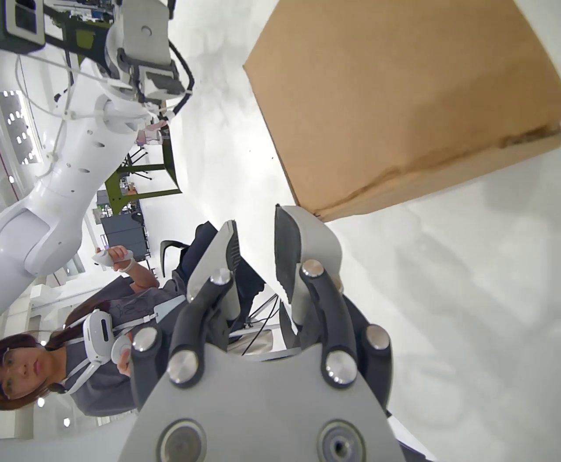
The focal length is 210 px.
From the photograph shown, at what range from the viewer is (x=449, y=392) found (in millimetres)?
133

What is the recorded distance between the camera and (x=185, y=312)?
70mm

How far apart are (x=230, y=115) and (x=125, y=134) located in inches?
6.64

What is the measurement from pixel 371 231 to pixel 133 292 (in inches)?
34.05

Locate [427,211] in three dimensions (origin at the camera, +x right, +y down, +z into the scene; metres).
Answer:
(0.094, -0.005, 0.123)

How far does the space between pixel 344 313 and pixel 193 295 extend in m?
0.056

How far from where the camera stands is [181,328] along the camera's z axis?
64 millimetres

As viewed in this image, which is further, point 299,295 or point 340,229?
point 340,229

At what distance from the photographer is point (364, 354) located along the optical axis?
6.4cm

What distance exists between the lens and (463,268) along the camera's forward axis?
0.373ft

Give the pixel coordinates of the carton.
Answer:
(395, 97)

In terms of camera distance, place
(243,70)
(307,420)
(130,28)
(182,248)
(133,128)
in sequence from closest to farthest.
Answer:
1. (307,420)
2. (130,28)
3. (243,70)
4. (133,128)
5. (182,248)

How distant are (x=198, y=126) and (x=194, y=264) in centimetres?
51.8

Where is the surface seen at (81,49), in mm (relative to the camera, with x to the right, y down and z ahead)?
(-198, -175, 192)

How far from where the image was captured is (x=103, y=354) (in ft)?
1.801

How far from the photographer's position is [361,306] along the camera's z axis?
0.182 m

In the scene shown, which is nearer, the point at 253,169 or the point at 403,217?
the point at 403,217

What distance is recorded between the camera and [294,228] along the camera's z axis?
0.096 meters
